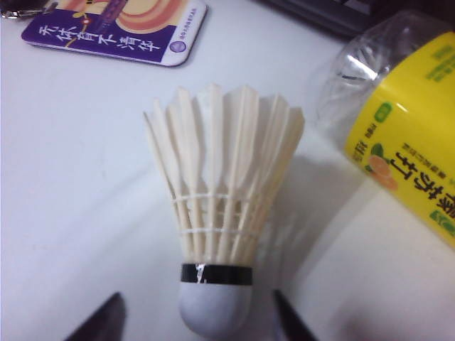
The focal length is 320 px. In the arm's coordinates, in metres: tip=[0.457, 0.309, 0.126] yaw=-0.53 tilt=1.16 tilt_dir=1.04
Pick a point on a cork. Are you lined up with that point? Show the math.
Cork: at (212, 307)
Going straight down, the gripper lands at: (204, 307)
Offset right in the image ~ 0.002 m
Offset up in the image ~ 0.000 m
Image right, in the arm's axes = (cos(yaw), sin(yaw)) = (cos(-0.53), sin(-0.53)) = (0.863, -0.506)
Image up, in the arm's axes = (-sin(yaw), cos(yaw)) = (0.506, 0.863)
Move = offset right * image right + offset up * image up = 0.002 * (0.863, -0.506) + 0.000 * (0.506, 0.863) = (0.002, -0.001) m
Target = tip + move = (0.457, 0.309) + (0.002, -0.001) = (0.459, 0.308) m
Distance to move = sqrt(0.002**2 + (-0.001)**2) = 0.002 m
Lined up (within 0.02 m)? 0.002 < 0.02, so yes
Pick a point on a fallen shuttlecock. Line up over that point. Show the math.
Fallen shuttlecock: at (217, 235)
Going straight down, the gripper lands at: (204, 307)
Offset right in the image ~ 0.003 m
Offset up in the image ~ 0.022 m
Image right, in the arm's axes = (cos(yaw), sin(yaw)) = (cos(-0.53), sin(-0.53)) = (0.863, -0.506)
Image up, in the arm's axes = (-sin(yaw), cos(yaw)) = (0.506, 0.863)
Move = offset right * image right + offset up * image up = 0.003 * (0.863, -0.506) + 0.022 * (0.506, 0.863) = (0.014, 0.017) m
Target = tip + move = (0.457, 0.309) + (0.014, 0.017) = (0.471, 0.326) m
Distance to move = sqrt(0.014**2 + 0.017**2) = 0.022 m
Lined up before the move (within 0.02 m)? 0.022 >= 0.02, so no
